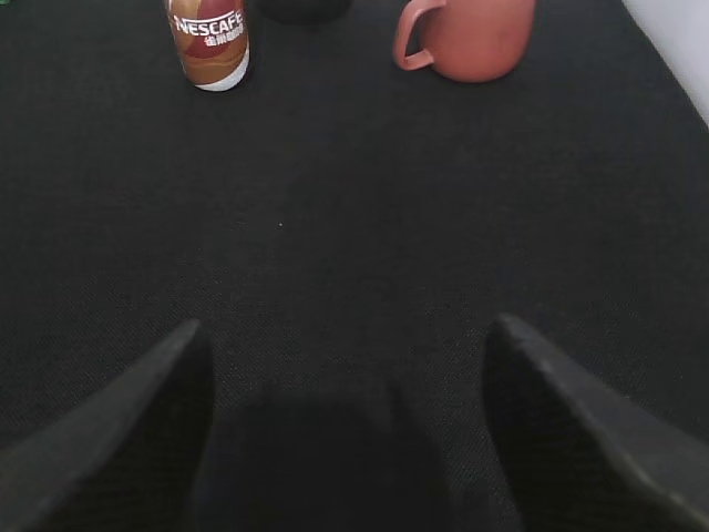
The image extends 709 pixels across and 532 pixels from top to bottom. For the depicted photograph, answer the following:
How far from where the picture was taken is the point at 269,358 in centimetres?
26.8

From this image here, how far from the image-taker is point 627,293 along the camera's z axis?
0.289m

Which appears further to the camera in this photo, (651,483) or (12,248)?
(12,248)

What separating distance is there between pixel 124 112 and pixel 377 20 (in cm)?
20.5

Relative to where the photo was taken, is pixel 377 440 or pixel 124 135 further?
pixel 124 135

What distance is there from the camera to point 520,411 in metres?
0.098

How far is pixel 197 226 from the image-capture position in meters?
0.315

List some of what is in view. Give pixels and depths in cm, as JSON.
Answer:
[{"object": "terracotta mug", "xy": [465, 37], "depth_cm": 37.2}]

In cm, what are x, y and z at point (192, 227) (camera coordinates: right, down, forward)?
(-9.5, -1.0, 31.4)

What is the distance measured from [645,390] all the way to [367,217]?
0.166m

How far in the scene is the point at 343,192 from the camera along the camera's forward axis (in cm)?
33.0

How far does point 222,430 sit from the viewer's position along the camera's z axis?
0.813 ft

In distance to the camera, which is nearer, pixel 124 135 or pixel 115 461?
pixel 115 461

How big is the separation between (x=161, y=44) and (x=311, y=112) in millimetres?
140

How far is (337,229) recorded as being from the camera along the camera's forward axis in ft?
1.027

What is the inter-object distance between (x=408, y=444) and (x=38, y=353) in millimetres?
185

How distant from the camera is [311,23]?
0.434 metres

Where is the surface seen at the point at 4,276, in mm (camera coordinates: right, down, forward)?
(-190, 17, 296)
